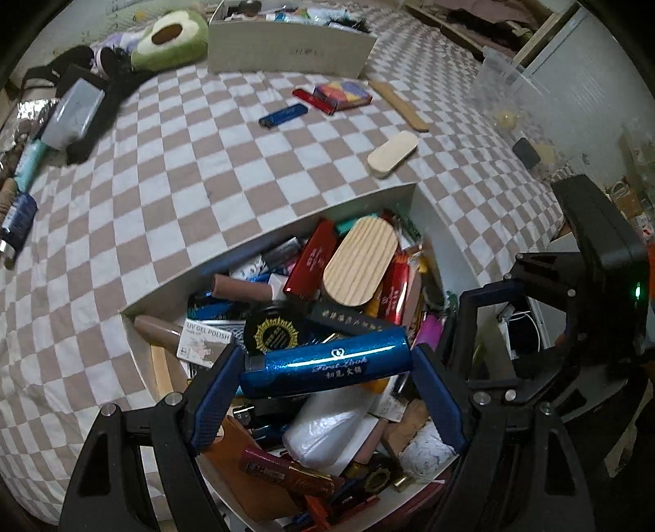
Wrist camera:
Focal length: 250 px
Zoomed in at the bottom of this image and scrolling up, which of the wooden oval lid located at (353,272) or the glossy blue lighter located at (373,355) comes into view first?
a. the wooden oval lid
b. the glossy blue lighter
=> b.
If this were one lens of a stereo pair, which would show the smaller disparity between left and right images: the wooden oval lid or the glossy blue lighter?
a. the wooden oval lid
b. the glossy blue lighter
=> a.
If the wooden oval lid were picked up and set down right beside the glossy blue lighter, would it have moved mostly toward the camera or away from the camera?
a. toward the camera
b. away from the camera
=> a.
